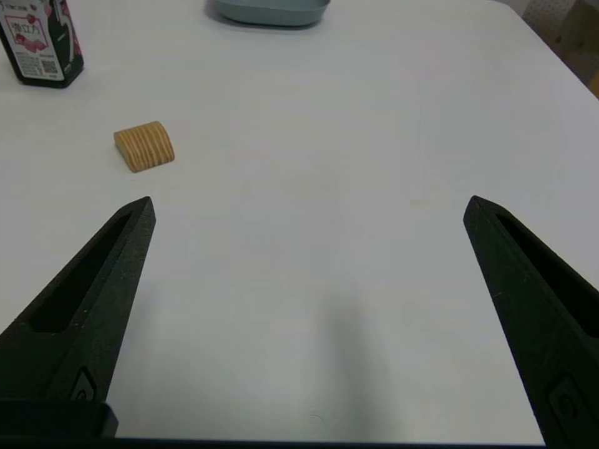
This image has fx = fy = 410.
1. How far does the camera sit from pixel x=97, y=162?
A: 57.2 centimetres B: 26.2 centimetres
B
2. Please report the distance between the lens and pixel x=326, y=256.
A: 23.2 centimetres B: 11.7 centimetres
A
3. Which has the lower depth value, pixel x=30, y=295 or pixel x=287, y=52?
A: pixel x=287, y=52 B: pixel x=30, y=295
B
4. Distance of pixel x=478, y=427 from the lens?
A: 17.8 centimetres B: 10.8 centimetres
A
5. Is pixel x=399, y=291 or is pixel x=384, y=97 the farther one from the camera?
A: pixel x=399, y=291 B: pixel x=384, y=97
B
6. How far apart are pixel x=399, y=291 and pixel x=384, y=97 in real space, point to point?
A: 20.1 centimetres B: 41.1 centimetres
A
